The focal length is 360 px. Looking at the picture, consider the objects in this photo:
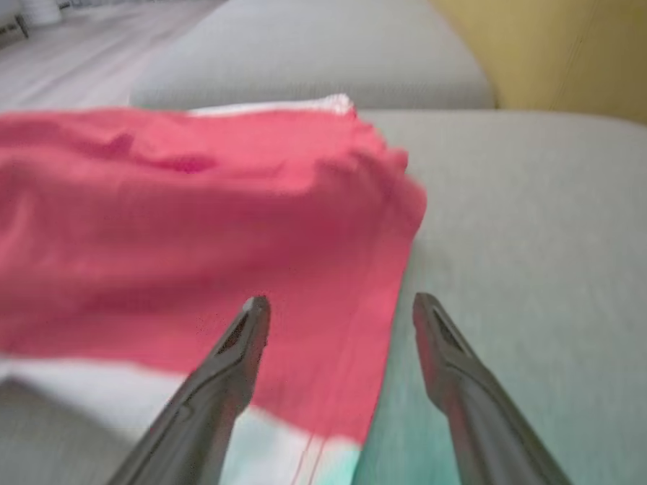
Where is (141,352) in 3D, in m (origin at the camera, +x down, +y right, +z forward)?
(0.041, -0.067, 0.130)

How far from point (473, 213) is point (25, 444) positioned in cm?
22.9

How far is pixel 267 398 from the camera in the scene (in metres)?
0.122

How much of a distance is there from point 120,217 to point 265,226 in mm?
52

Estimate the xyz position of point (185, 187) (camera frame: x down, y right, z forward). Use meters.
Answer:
(-0.020, -0.050, 0.133)

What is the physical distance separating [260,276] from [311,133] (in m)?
0.142

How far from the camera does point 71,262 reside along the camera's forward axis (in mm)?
134

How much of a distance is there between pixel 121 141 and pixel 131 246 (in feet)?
0.376

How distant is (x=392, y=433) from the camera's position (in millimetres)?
118

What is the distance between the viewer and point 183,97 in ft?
1.741

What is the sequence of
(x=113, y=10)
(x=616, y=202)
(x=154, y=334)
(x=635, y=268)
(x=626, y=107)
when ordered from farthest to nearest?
(x=113, y=10) > (x=626, y=107) > (x=616, y=202) > (x=635, y=268) > (x=154, y=334)

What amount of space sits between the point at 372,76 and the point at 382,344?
0.467 meters

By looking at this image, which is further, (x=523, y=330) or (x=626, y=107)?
(x=626, y=107)

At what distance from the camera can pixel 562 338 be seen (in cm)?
14.4

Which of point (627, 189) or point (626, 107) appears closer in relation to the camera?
point (627, 189)

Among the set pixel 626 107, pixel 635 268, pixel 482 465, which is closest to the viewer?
pixel 482 465

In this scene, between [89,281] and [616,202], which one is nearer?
[89,281]

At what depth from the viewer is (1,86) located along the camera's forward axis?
1700 mm

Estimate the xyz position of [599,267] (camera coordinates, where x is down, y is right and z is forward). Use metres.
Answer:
(0.012, 0.141, 0.174)

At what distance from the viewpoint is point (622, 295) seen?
0.525 ft

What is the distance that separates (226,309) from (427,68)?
19.94 inches

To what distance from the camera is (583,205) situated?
214mm

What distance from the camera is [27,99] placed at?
153.3 cm
